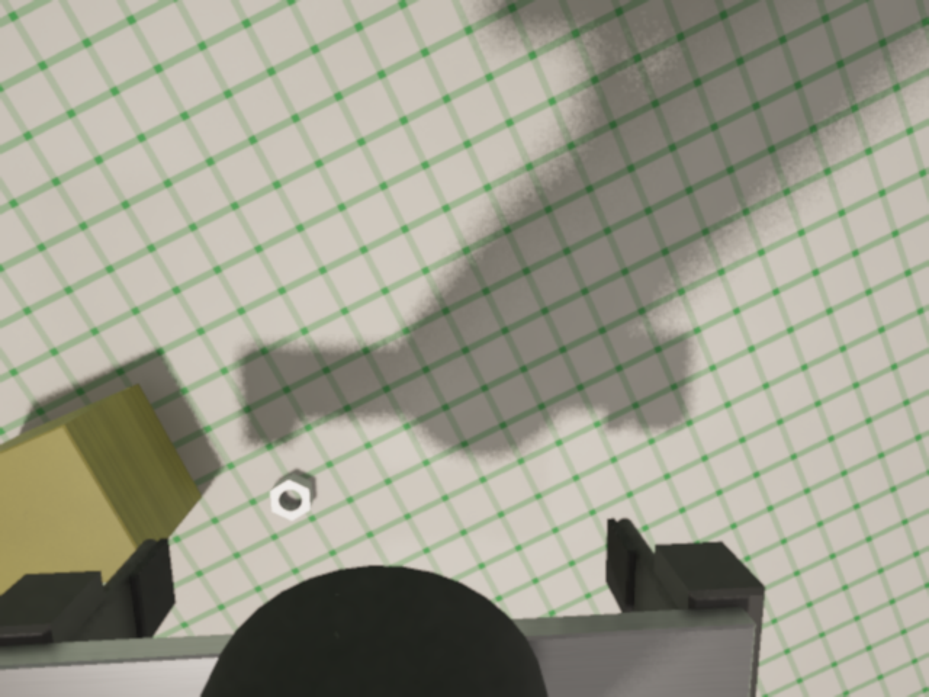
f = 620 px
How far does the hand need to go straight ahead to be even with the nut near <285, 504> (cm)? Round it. I'd say 6 cm.
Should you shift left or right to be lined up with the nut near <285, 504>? My answer: left.
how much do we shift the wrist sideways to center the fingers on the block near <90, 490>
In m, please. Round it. For the block near <90, 490>: 0.08 m to the left.
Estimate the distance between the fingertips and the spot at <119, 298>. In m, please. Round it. Distance is 0.13 m.
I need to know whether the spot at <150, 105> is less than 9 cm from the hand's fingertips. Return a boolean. False
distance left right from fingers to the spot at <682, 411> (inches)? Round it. Roughly 4 in to the right for the spot at <682, 411>.
